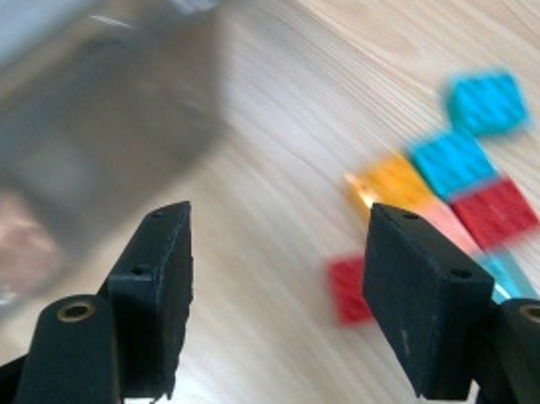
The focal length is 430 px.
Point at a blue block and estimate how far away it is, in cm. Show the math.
Pixel: (449, 158)
Edge pixels: (425, 176), (481, 150)
Span in pixels = sqrt((481 - 425)^2 + (176 - 150)^2) = 62 px
Actual span: about 3.2 cm
Depth = focal length * actual span / span in pixels = 430 * 3.2 / 62 = 22.2 cm
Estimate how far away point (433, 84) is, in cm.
25.0
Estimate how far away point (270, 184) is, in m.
0.239
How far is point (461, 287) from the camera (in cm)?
7.0
